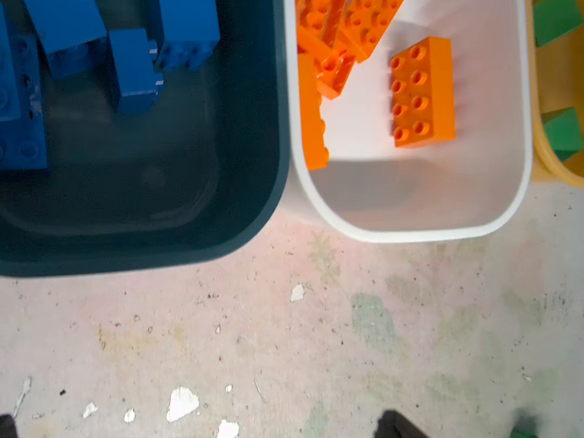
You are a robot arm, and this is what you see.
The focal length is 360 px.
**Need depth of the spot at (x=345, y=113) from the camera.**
About 0.277 m.

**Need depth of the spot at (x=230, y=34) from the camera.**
About 0.212 m.

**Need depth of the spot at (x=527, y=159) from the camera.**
About 0.262 m.

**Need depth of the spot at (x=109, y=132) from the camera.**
About 0.191 m.

